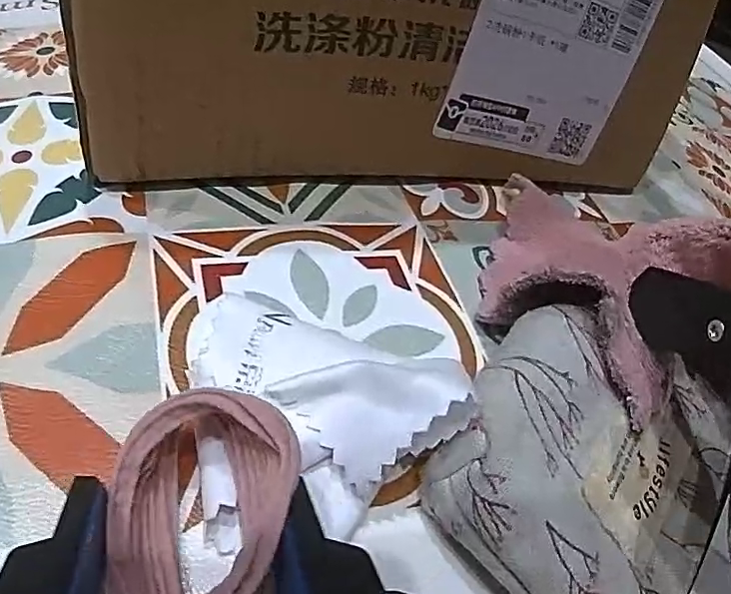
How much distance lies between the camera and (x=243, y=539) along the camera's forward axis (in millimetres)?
108

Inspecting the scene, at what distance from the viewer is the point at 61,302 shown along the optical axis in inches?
5.92

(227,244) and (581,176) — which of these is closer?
(227,244)

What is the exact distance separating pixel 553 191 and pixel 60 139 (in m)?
0.194

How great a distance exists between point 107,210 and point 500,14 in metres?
0.140

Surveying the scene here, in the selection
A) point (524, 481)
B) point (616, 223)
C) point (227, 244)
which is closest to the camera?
point (524, 481)

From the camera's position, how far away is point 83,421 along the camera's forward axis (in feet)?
0.422

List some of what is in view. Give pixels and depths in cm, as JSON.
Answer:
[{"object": "crumpled white wiping cloth", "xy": [324, 377], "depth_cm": 13.5}, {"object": "open cardboard box", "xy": [244, 8], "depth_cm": 15.2}, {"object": "grey twig-print pouch", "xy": [574, 488], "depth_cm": 11.8}]

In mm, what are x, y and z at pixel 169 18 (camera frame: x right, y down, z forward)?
(-48, -76, 147)

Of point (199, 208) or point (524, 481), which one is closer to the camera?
point (524, 481)

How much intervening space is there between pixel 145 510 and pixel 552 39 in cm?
18.3

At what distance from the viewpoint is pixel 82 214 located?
0.176 m

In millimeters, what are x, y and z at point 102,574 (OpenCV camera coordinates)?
(-45, 50, 94)

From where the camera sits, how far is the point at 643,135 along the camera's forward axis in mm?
232

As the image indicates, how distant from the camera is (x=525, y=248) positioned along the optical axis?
0.653 ft

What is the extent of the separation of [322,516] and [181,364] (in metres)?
0.053

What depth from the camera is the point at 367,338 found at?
166 mm

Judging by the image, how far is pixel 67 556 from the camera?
79 millimetres
